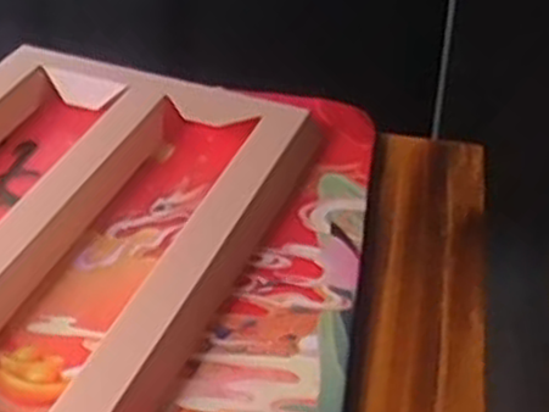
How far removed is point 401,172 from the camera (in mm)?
724

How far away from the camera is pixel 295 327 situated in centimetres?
57.7

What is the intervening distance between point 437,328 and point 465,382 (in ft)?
0.158

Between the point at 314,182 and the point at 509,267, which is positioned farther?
the point at 509,267

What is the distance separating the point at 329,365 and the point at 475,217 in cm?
21.4

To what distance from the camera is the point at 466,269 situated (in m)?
0.640

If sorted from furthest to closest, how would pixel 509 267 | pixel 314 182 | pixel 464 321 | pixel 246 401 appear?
pixel 509 267 > pixel 314 182 > pixel 464 321 > pixel 246 401

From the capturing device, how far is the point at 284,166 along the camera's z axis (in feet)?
2.279

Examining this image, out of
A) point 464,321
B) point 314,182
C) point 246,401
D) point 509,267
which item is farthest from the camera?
point 509,267

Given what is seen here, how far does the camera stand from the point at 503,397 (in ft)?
4.853

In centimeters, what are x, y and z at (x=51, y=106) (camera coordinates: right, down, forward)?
(-18.8, -8.3, 77.3)

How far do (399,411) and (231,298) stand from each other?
0.138 m

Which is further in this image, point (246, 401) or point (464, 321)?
point (464, 321)

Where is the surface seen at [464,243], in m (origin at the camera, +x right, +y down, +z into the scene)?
(0.143, 0.028, 0.665)

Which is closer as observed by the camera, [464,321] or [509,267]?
[464,321]

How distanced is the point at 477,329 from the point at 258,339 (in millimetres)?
149

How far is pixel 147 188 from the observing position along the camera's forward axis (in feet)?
2.288

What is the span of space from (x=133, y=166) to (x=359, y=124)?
0.195 m

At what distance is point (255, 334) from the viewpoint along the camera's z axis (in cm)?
57.1

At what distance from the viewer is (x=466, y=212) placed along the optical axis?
27.40 inches

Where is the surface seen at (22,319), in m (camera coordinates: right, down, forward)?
(-0.162, 0.074, 0.578)

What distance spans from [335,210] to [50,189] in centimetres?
21.5

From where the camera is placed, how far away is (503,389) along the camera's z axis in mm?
1492
